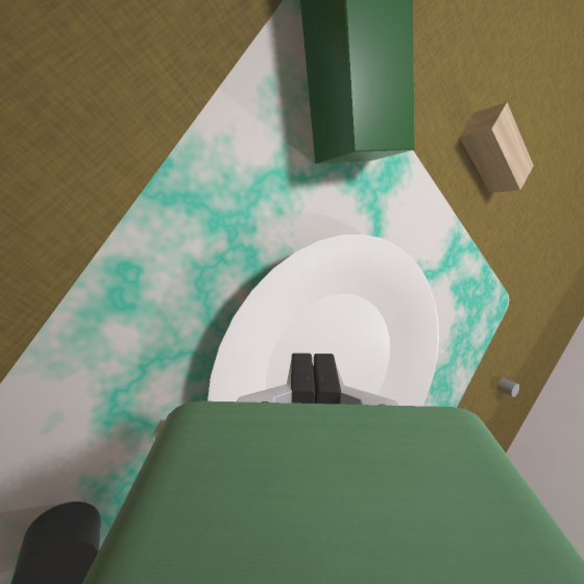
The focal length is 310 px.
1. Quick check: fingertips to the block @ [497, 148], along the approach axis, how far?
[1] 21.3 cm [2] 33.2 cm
1
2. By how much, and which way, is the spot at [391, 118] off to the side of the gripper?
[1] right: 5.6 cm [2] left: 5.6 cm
1
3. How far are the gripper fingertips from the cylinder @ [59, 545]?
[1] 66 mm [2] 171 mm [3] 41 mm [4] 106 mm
2
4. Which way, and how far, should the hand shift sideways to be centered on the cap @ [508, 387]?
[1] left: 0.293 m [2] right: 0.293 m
2
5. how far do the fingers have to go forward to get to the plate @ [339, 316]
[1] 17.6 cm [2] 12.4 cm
2
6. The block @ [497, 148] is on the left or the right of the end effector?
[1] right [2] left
1
